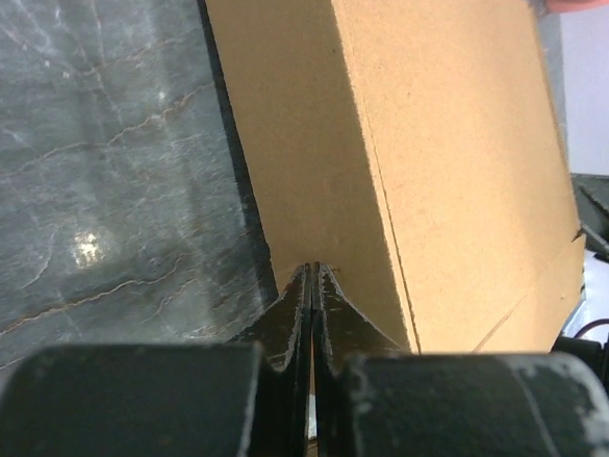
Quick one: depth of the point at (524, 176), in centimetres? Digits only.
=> 24.6
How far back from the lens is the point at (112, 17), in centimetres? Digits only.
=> 14.6
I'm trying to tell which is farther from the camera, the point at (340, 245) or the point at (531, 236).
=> point at (531, 236)
